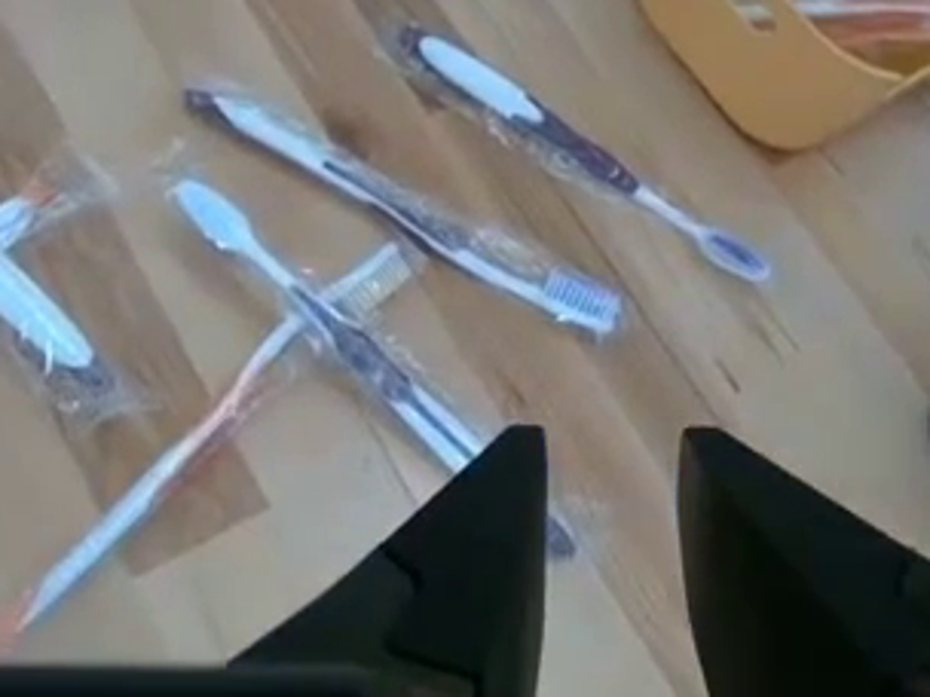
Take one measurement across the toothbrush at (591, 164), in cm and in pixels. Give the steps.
True size ~ 18.4 cm
Opposite edges: (403, 33), (759, 282)
Apparent size = sqrt((759 - 403)**2 + (282 - 33)**2) = 434 px
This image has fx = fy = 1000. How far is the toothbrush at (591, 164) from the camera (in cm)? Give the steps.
Depth = focal length * true size / apparent size = 1000 * 18.4 / 434 = 42.4 cm
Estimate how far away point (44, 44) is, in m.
0.371
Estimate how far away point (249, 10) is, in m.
0.406
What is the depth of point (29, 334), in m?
0.306
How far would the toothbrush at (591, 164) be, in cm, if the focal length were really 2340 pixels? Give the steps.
Depth = focal length * true size / apparent size = 2340 * 18.4 / 434 = 99.2 cm
